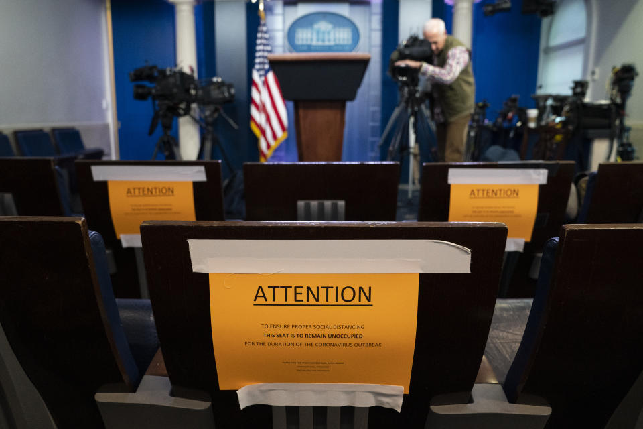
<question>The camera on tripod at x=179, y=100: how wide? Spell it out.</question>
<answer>seventy-two centimetres</answer>
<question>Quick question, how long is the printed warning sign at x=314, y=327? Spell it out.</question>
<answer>thirty centimetres</answer>
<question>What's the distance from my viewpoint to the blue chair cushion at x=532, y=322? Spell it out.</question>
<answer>ninety-seven centimetres</answer>
